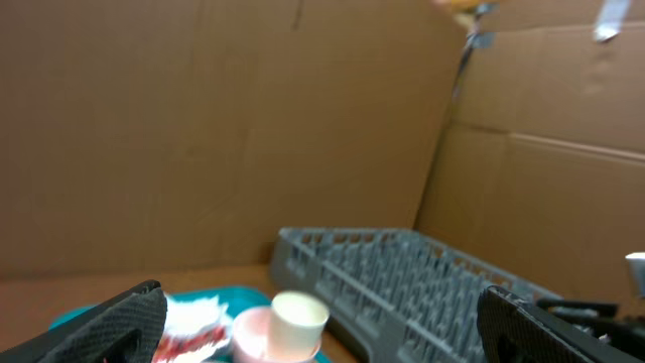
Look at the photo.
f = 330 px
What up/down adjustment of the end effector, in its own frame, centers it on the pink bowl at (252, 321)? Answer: 11.9 inches down
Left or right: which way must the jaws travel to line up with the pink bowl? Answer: Left
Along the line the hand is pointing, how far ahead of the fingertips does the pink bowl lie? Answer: 9.9 inches
